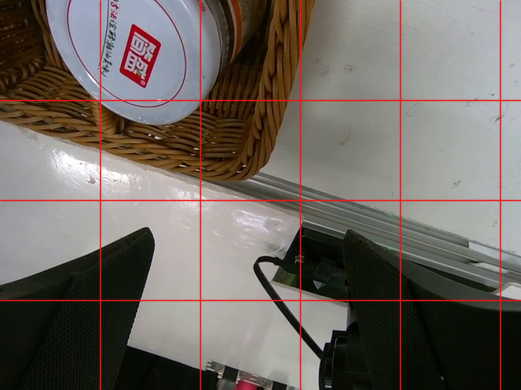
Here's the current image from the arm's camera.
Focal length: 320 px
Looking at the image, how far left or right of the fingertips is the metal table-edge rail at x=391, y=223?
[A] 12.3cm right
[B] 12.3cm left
[A] 12.3cm right
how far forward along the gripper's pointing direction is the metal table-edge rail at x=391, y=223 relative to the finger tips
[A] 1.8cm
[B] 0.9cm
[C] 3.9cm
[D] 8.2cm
[D] 8.2cm
